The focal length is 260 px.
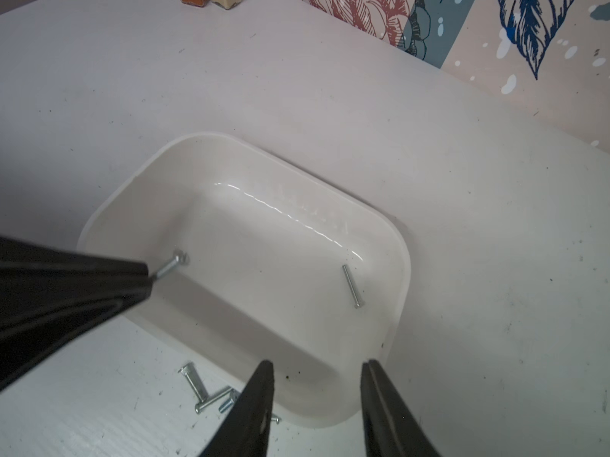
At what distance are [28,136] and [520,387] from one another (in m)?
0.598

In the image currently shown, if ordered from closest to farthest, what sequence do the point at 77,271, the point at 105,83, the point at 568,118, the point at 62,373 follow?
the point at 77,271
the point at 62,373
the point at 105,83
the point at 568,118

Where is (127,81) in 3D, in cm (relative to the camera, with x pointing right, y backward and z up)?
(-24.7, -36.5, 19.1)

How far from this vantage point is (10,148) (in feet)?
0.988

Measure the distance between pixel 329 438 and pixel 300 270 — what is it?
0.139m

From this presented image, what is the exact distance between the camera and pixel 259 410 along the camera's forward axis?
3.05 inches

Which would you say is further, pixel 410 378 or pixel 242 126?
pixel 242 126

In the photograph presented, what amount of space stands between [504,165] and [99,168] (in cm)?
54.6

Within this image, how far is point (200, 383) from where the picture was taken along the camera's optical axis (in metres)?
0.225

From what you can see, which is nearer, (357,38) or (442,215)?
(442,215)

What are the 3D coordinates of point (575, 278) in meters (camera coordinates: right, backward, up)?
(0.341, -0.310, -0.059)

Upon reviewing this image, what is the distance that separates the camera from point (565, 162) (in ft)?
1.307

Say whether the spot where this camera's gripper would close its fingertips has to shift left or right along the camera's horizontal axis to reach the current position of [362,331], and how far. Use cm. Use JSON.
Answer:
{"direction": "right", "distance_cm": 5.3}

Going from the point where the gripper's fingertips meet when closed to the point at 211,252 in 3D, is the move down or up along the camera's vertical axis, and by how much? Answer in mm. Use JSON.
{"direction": "up", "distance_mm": 27}

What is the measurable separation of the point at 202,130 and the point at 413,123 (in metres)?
0.311

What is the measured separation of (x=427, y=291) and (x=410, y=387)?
0.092m

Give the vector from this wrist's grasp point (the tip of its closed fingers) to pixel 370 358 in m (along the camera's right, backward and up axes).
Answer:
(0.058, -0.146, -0.064)

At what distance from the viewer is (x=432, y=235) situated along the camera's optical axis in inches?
12.30

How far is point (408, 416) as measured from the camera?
6.6cm

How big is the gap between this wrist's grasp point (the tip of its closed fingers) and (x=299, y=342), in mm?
158

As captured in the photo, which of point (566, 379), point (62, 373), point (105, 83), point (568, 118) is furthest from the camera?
point (568, 118)

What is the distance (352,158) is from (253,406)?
1.047ft

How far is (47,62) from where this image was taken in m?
0.365

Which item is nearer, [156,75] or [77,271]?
[77,271]

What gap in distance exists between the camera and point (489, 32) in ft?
1.314

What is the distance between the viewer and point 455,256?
304 mm

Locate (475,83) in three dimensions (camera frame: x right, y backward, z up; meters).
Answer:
(0.312, -0.454, 0.248)
